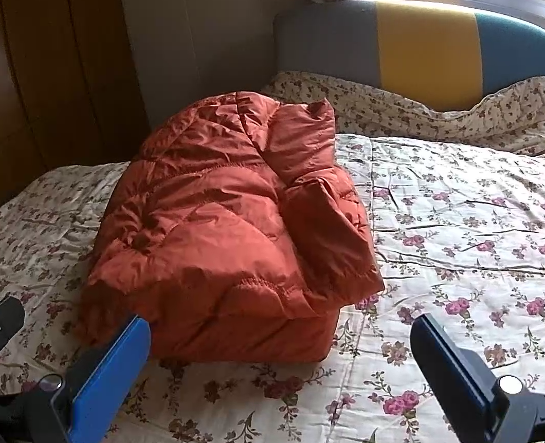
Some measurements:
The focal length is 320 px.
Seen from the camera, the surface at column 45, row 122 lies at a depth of 1.11 m.
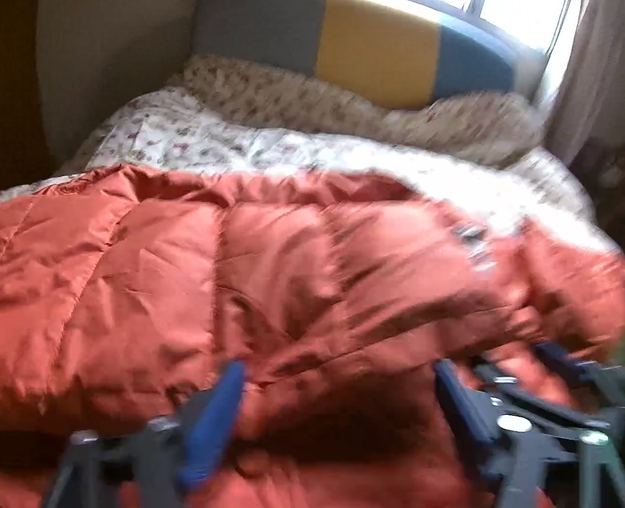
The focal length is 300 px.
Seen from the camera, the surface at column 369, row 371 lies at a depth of 0.10 m.
